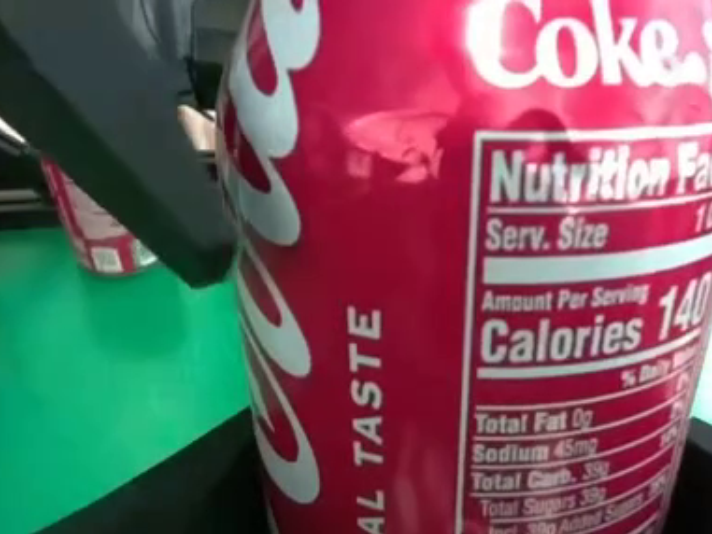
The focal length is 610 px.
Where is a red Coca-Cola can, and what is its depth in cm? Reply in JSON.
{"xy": [484, 155], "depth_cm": 5.4}
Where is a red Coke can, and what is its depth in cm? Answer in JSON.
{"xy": [111, 252], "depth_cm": 41.4}
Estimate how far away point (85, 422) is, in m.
0.35
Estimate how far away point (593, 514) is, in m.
0.07
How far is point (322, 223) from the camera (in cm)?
5.9
